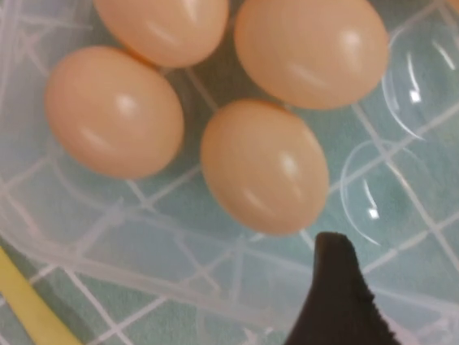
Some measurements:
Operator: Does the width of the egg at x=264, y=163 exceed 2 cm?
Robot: yes
